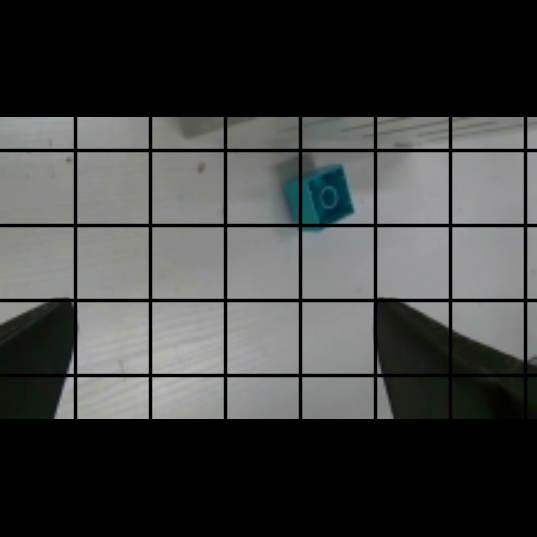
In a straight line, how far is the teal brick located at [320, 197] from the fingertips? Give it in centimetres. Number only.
16.3
